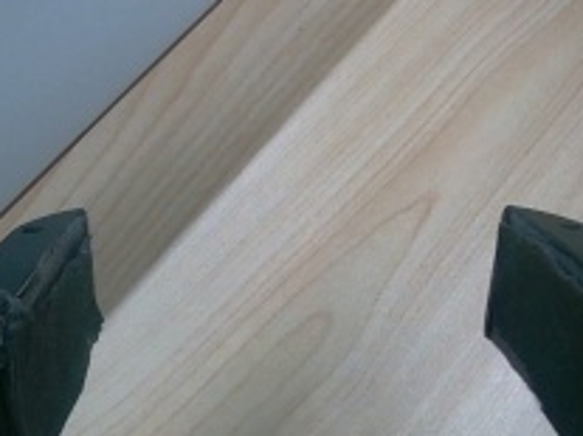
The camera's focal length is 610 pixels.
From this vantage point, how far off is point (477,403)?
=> 0.168 metres.
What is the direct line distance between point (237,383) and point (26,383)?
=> About 0.095 metres, straight-line.
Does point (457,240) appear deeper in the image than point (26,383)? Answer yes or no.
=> Yes
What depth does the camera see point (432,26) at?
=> Approximately 0.214 metres.
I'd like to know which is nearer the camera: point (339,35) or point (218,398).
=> That would be point (218,398).
